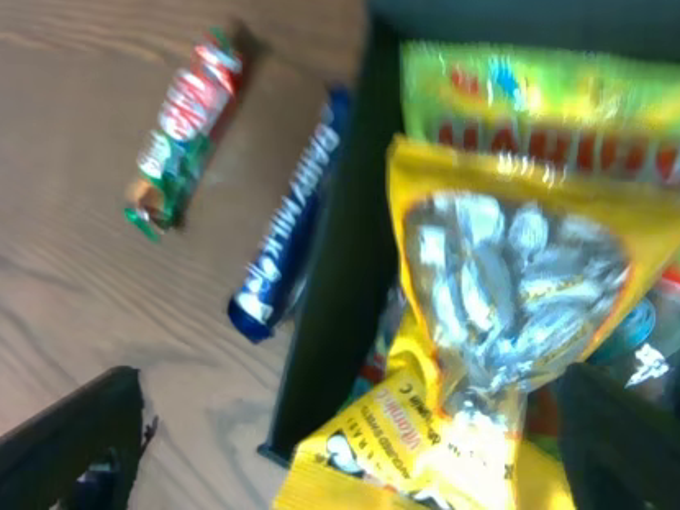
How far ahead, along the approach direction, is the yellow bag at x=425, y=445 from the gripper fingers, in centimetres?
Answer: 6.1
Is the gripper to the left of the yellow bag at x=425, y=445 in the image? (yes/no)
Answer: yes
